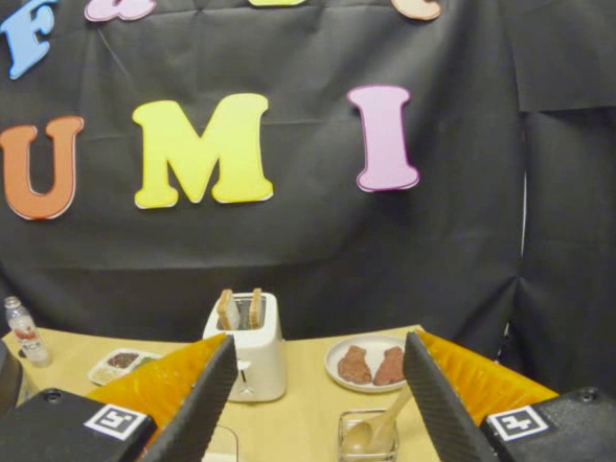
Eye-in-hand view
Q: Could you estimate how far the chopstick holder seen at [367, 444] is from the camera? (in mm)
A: 344 mm
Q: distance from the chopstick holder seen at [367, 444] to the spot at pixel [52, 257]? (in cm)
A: 92.9 cm
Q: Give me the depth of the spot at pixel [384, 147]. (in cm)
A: 84.2 cm
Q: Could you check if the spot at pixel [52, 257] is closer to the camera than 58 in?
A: yes
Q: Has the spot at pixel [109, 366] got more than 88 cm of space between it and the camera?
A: no
